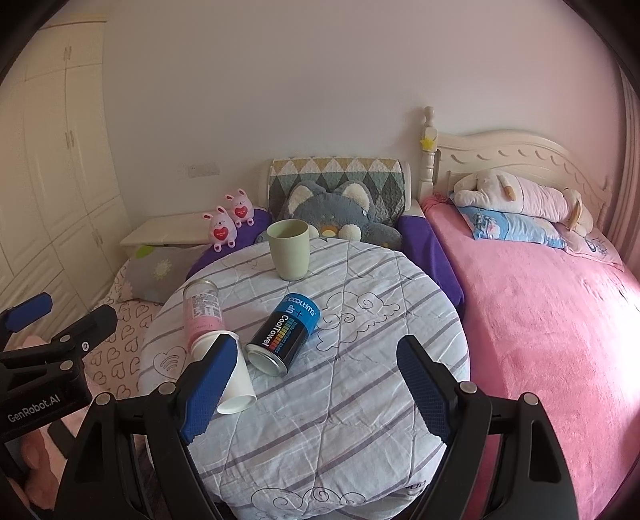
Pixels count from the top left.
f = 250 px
Question: Is the black-and-blue CoolTowel canister wider than a width of 1.1 in?
Options: Yes | No
Answer: Yes

Question: Going by the image alone, is the pink bottle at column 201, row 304 on the right or the left of the grey bear cushion at column 345, row 212?
Options: left | right
Answer: left

Question: Would you say the cup is wider than 4 in?
Options: Yes | No
Answer: No

Question: Could you work out how the black-and-blue CoolTowel canister at column 272, row 351 must move to reach the cup at column 287, row 255, in terms of the camera's left/right, up/down and forward/back?
Options: right 0.1 in, up 5.0 in and forward 6.4 in | right 0.1 in, down 5.0 in and forward 6.4 in
Answer: right 0.1 in, up 5.0 in and forward 6.4 in

Question: Okay, so there's the pink bottle. Is the grey bear cushion at column 345, row 212 closer to the camera than that, or farther?
Options: closer | farther
Answer: farther

Question: Using the grey bear cushion at column 345, row 212 as the anchor, which vertical direction in the image is the black-and-blue CoolTowel canister? Answer up or down.
Options: down | up
Answer: down

